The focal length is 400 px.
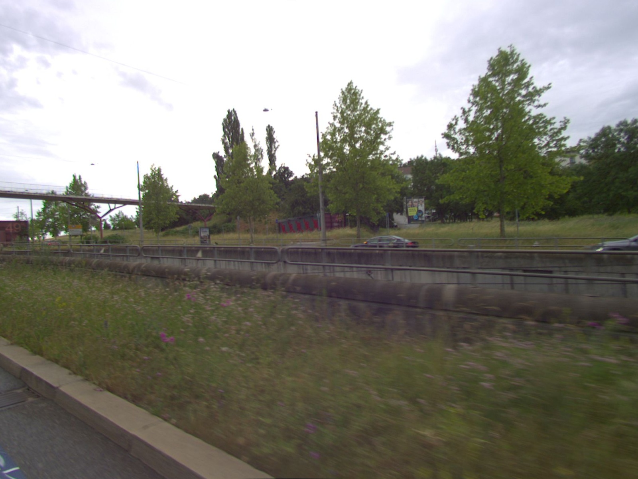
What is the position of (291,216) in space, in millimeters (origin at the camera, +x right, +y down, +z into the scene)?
(-4856, -3855, 68778)

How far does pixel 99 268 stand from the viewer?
959cm

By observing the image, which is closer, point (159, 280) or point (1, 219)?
point (159, 280)

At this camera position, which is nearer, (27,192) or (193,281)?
(193,281)

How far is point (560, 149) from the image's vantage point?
2604 cm

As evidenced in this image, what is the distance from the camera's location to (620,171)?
161 feet

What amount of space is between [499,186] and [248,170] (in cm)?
2627

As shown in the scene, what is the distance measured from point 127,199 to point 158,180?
40.9 feet

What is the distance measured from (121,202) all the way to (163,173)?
14443 millimetres

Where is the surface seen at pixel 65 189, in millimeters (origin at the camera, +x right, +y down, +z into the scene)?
(-45256, -8669, 68389)

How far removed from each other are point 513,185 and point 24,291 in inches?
1087

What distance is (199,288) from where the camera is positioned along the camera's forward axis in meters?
7.45

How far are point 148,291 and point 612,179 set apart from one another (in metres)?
56.2

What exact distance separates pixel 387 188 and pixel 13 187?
50.8 m

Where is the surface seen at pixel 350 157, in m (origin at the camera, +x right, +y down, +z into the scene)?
(2.47, -6.35, 31.80)

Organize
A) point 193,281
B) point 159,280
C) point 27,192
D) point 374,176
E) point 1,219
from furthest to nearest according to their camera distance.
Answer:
point 27,192 → point 1,219 → point 374,176 → point 159,280 → point 193,281

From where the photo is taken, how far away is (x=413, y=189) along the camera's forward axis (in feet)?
216

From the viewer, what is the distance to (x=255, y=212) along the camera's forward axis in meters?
43.3

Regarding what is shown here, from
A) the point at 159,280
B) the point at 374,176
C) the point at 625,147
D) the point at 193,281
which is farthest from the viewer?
the point at 625,147

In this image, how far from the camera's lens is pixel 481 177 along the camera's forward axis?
27.0 meters

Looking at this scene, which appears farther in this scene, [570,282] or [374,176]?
[374,176]

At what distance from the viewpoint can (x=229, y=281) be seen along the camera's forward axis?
270 inches

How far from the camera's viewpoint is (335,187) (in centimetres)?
3502
